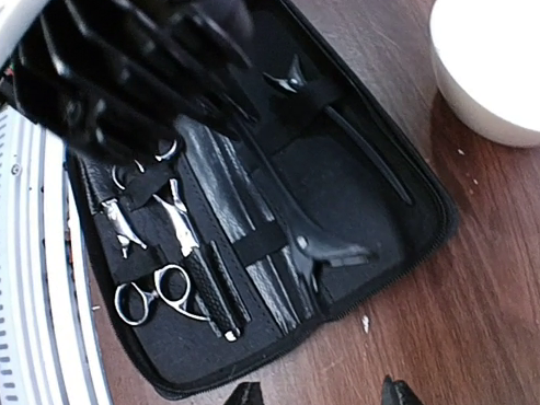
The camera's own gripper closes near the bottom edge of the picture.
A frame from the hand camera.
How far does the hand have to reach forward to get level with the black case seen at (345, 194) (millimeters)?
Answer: 129 mm
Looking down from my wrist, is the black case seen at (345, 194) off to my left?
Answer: nope
